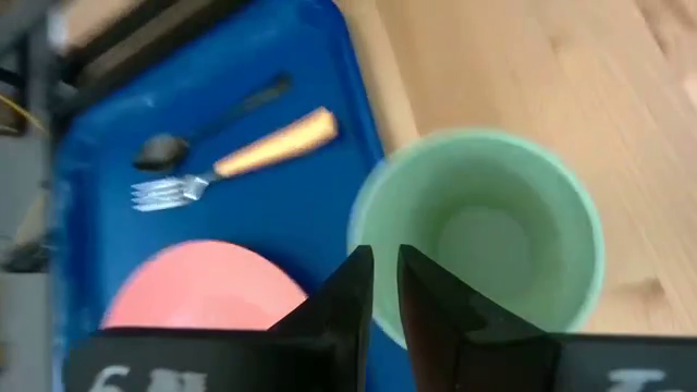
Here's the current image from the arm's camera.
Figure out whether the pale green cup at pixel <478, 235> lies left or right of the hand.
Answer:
Looks like right.
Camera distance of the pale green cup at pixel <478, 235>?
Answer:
About 8.5 in from the camera.
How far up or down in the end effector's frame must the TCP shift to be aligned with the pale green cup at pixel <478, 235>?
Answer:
Move 1.5 in down.
